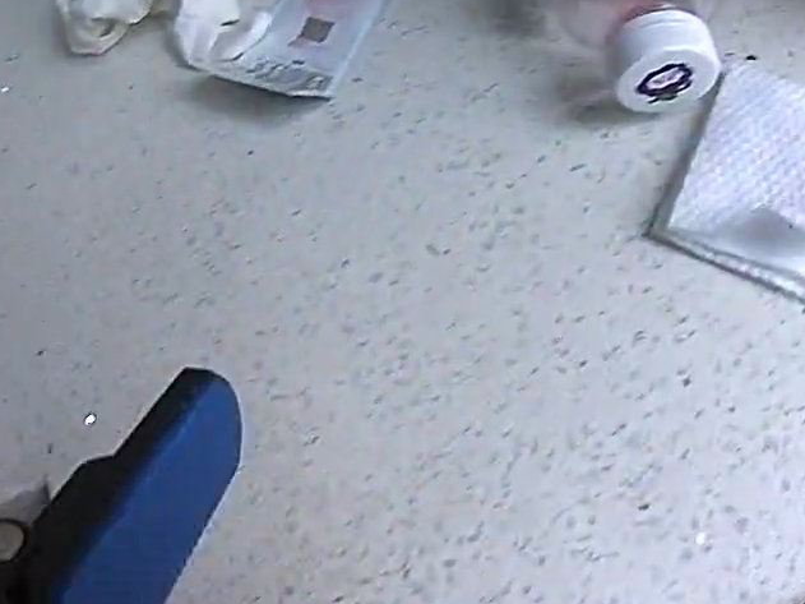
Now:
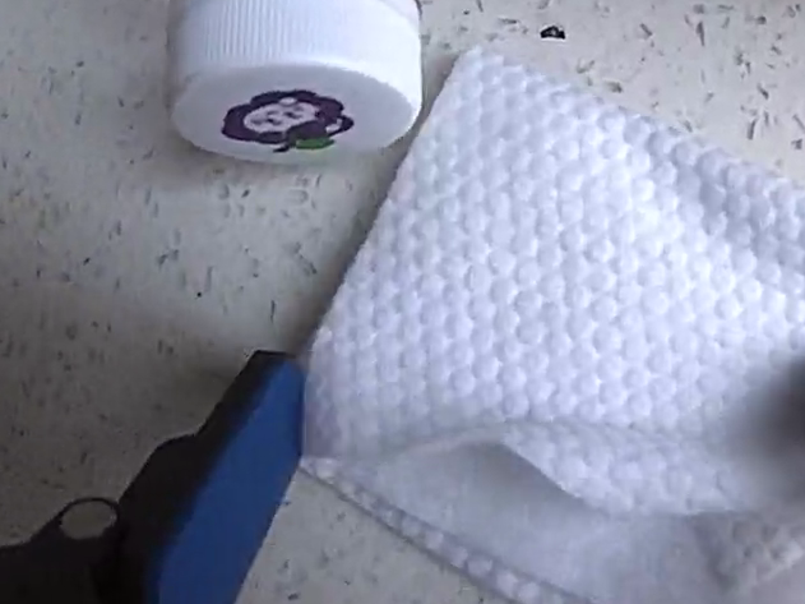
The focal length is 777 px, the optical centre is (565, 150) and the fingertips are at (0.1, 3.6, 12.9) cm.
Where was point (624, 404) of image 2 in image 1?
out of view
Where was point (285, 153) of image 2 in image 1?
[653, 104]
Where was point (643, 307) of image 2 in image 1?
out of view
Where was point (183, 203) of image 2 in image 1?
[580, 142]
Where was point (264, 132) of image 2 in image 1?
[654, 89]
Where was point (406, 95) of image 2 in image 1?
[708, 73]
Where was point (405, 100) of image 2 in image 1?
[713, 76]
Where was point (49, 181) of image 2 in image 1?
[487, 142]
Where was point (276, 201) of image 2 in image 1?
[634, 135]
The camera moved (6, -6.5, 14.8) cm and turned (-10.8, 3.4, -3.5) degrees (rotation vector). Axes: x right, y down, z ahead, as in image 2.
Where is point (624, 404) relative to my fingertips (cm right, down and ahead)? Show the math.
Match in image 1: out of view, so can't triangulate
Depth by eye ~ 10.8 cm
Right of the camera ~ 0.9 cm
Down from the camera ~ 3.7 cm
Offset = (right, down, depth) - fingertips = (0.9, 3.7, 10.8) - (0.1, 3.6, 12.9) = (0.8, 0.1, -2.1) cm
Between the fingers? yes
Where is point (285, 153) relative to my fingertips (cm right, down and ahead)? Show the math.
Match in image 1: (653, 104)
Lens distortion: small
With the camera's turn undone = (653, 104) rotated by (10.8, -3.4, 3.5) degrees = (616, -42)
Disparity in x = 616 - 285 = 331 px
Pixels from centre = 616 - 565 = 51 px
Depth = (focal length * move right - pixels from centre * move ahead) / disparity = (777 * 6 - 51 * 14.8) / 331 = (4662 - 754.8) / 331 = 3907.2 / 331 = 11.8 cm
Right of the camera ~ -4.5 cm
Down from the camera ~ 0.0 cm
Offset = (right, down, depth) - fingertips = (-4.5, 0.0, 11.8) - (0.1, 3.6, 12.9) = (-4.6, -3.6, -1.1) cm
Between the fingers? no
